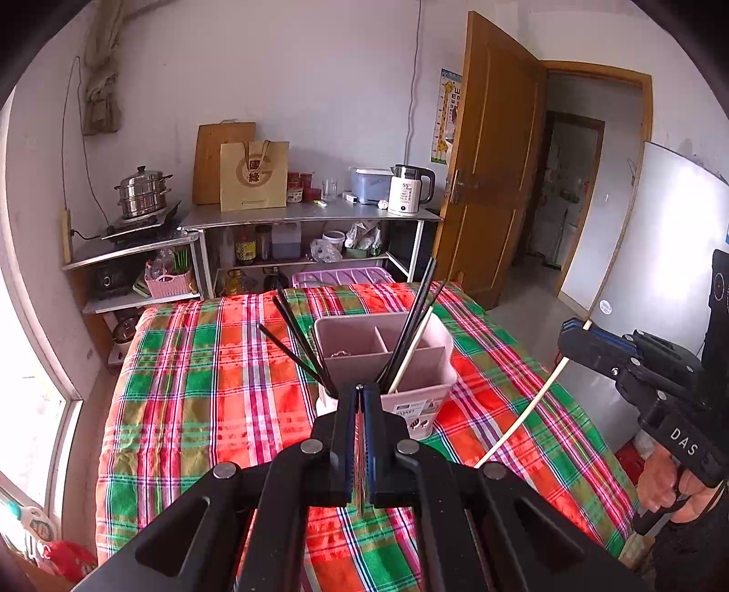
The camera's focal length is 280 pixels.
Locate a wooden door and estimate the distance from the camera (centimeters). Answer: <492, 160>, 124.4 cm
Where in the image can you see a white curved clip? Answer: no white curved clip in this image
Depth of the counter at pixel <319, 215> from the viewer? Answer: about 113.4 cm
When you look at this picture and think about how far things are from the camera, which would you say is nearer, pixel <290, 386> or pixel <190, 283>? Answer: pixel <290, 386>
pixel <365, 518> vs pixel <282, 409>, which is further away Answer: pixel <282, 409>
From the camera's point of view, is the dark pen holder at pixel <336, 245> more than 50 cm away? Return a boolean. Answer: no dark pen holder in view
Locate the steamer pot with one point. Answer: <144, 191>
What's the depth of the white kettle in this frame? Answer: about 117.0 cm
